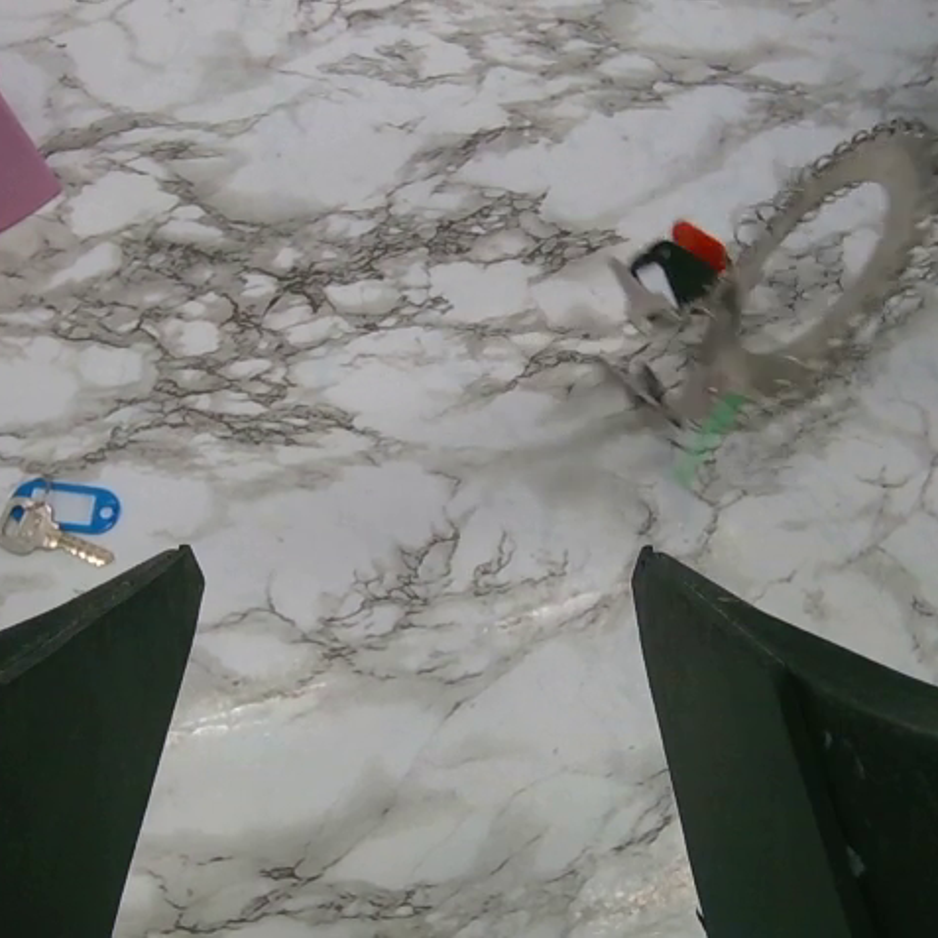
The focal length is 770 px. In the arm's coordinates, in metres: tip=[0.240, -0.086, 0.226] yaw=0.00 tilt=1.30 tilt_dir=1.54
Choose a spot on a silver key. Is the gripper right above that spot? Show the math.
Silver key: at (34, 533)
Where the gripper would land: (370, 711)
Gap right in the image ≈ -0.157 m
Gap up in the image ≈ 0.074 m
Image right, in the arm's axes = (cos(yaw), sin(yaw)) = (cos(0.00), sin(0.00)) = (1.000, 0.000)
Image up, in the arm's axes = (-sin(yaw), cos(yaw)) = (0.000, 1.000)
Move = gap right × image right + gap up × image up = -0.157 × (1.000, 0.000) + 0.074 × (0.000, 1.000) = (-0.157, 0.074) m
New position = tip + move = (0.240, -0.086) + (-0.157, 0.074) = (0.083, -0.012) m
Distance to move = √((-0.157)² + 0.074²) = 0.174 m
Lined up (within 0.02 m)? 0.174 ≥ 0.02, so no
